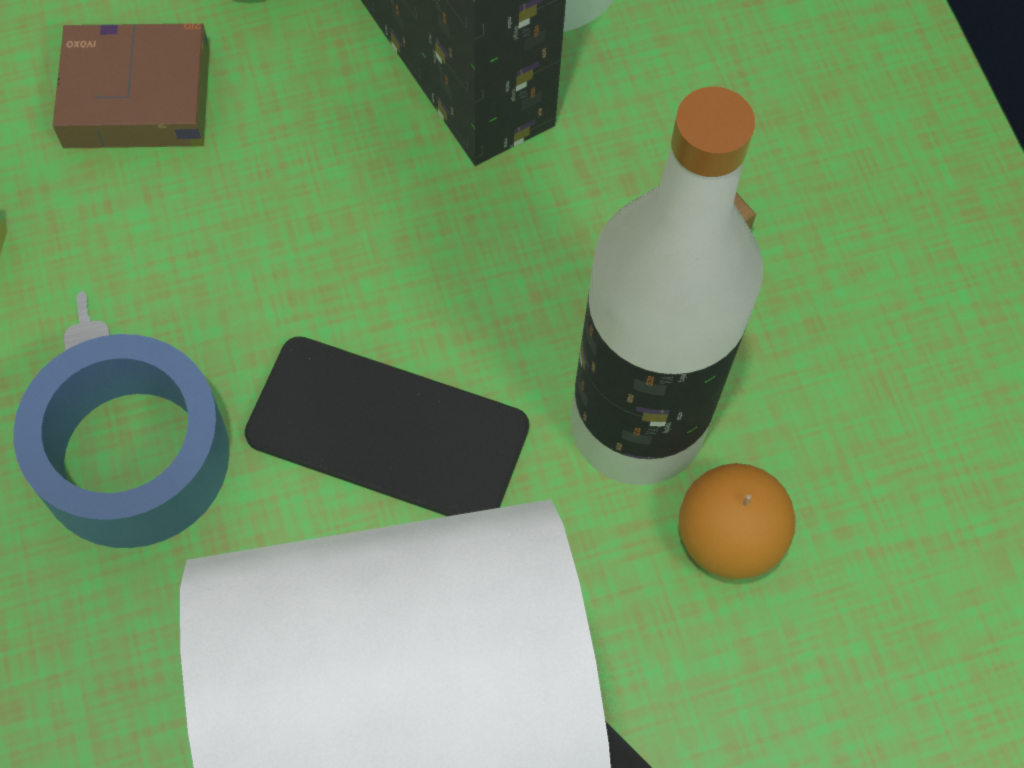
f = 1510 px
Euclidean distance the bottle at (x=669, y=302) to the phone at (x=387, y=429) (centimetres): 23.8
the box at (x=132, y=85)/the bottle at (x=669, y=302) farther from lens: box
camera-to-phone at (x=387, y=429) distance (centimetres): 83.3
